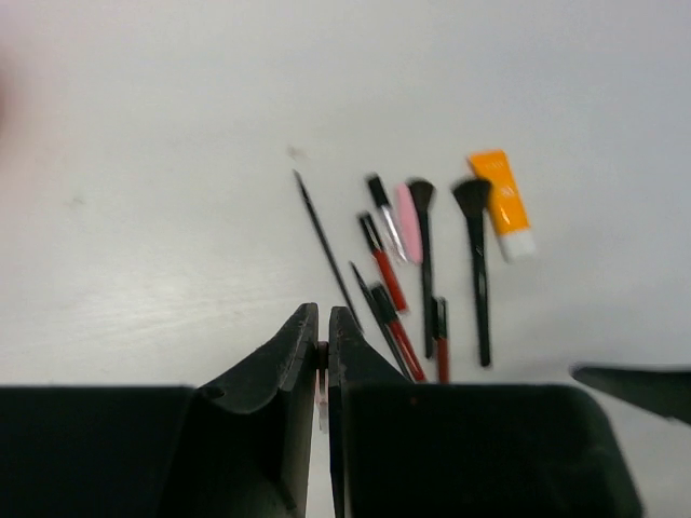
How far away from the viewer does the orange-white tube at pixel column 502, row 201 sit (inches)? approx. 16.8 in
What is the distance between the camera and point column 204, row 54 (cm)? approx. 39.6 cm
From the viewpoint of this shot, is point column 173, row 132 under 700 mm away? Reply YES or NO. YES
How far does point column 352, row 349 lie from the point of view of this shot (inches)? approx. 4.0 in
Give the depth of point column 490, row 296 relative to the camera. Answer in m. approx. 0.424 m
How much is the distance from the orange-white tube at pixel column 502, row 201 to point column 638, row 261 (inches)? approx. 7.5 in
